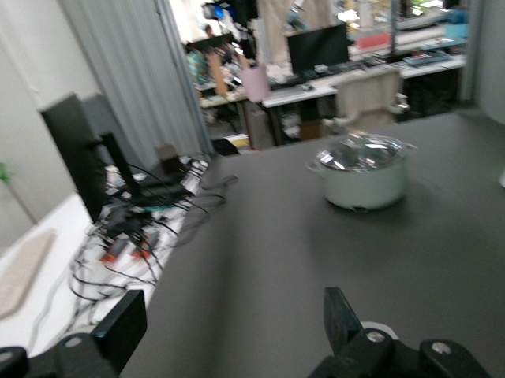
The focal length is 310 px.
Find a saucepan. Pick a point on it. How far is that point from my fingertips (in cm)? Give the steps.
Where the fingertips would meet: at (235, 307), depth ~ 16.4 cm
Saucepan: at (361, 165), depth ~ 79.9 cm
Ahead = object depth - fingertip depth = 79.9 - 16.4 = 63.5 cm
Right of the fingertips ~ 28.9 cm
Down from the fingertips ~ -13.2 cm
Total distance = sqrt(ahead**2 + right**2 + down**2) = sqrt(63.5**2 + 28.9**2 + (-13.2)**2) = 71.0 cm
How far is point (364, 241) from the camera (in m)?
0.747
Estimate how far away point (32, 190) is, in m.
2.325
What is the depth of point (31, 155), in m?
2.184
